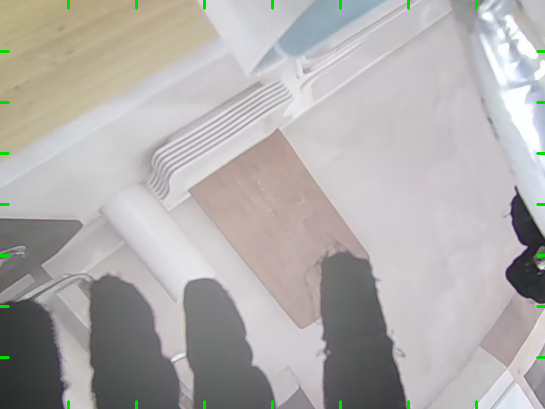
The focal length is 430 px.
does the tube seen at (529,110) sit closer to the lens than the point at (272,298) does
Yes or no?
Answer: Yes
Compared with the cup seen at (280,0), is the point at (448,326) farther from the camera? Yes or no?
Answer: Yes
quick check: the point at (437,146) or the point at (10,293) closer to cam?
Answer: Pretty sure it's the point at (10,293).
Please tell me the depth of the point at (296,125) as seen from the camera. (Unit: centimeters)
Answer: It's roughly 64.8 cm from the lens.
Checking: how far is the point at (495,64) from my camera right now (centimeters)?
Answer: Somewhere near 16.6 cm.
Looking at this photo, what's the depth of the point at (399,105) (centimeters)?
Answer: Somewhere near 72.4 cm.
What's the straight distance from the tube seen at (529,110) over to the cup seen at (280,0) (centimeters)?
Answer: 10.9 cm
